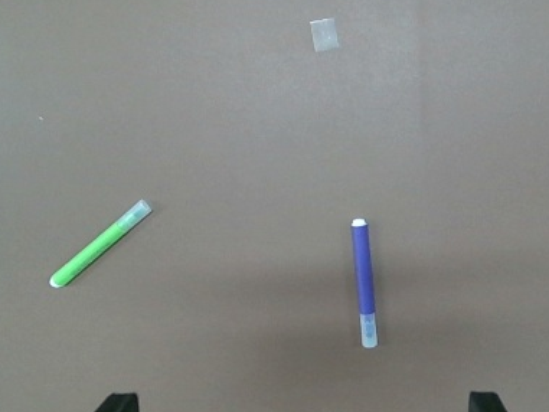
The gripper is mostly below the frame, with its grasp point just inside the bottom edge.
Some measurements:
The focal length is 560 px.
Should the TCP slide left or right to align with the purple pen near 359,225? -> right
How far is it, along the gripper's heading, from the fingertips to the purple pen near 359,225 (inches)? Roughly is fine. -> about 16 inches
